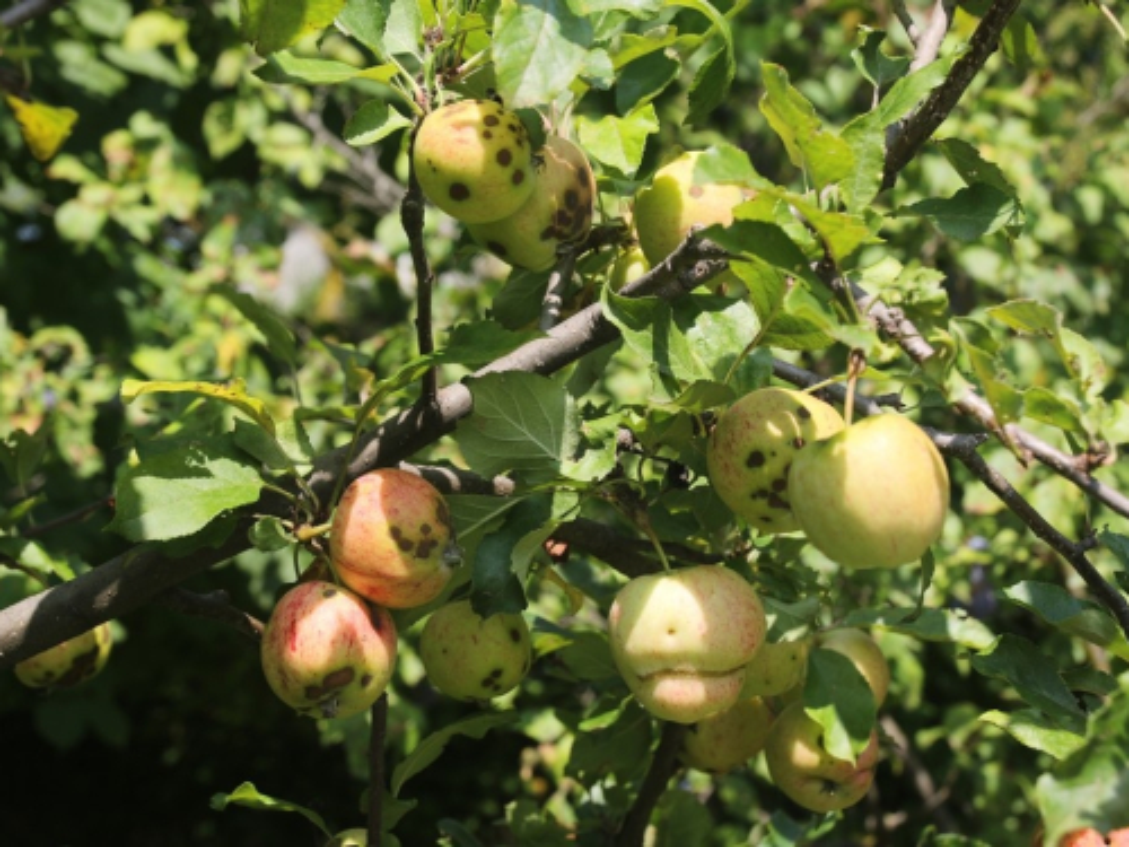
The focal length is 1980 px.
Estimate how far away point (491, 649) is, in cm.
86.5
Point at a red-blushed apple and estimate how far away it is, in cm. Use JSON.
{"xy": [685, 640], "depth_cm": 77.6}
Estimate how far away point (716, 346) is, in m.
0.83
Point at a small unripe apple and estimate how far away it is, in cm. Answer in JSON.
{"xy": [870, 493], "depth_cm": 71.6}
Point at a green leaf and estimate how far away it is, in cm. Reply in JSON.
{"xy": [181, 491], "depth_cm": 80.4}
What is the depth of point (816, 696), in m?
0.81
